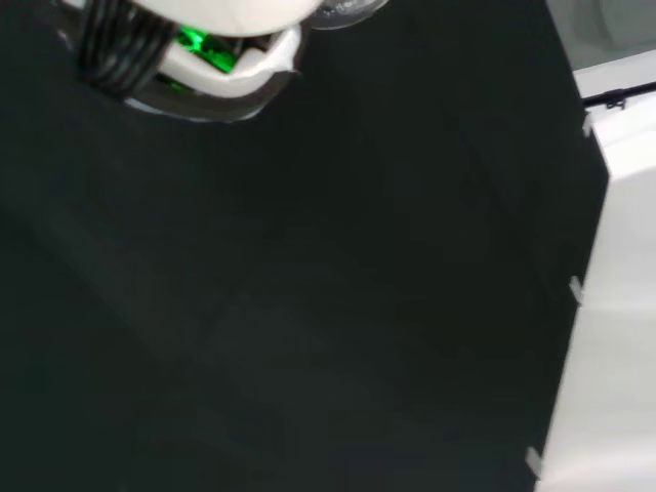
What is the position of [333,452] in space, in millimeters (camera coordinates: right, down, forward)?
(2, 156, 475)

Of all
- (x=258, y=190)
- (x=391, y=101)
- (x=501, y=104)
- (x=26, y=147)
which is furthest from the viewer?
(x=501, y=104)

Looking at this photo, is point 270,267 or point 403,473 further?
point 403,473

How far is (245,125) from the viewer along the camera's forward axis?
42.9 cm

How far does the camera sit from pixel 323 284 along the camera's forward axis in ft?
1.571

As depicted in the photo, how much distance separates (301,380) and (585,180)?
2.129 ft

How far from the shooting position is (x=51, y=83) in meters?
0.329

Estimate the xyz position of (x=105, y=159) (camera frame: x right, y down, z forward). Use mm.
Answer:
(-125, -49, 349)

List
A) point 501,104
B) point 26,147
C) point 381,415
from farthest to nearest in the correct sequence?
point 501,104 > point 381,415 > point 26,147

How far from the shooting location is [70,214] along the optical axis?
332 mm

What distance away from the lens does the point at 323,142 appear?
48.9 cm

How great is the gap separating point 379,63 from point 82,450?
1.279 feet

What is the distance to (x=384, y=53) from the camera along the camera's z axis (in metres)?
0.559

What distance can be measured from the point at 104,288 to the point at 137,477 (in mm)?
107

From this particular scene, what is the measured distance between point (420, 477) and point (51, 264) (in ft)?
1.238

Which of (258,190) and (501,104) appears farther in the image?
(501,104)

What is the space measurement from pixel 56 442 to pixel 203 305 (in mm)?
112

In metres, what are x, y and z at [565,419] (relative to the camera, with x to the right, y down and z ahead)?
(0.281, 0.208, 0.757)

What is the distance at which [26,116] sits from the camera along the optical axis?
12.51 inches

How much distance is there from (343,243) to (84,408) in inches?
9.31

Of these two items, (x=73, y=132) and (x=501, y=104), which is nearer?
(x=73, y=132)

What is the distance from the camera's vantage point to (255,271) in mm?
428

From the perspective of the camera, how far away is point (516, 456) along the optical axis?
0.698 meters
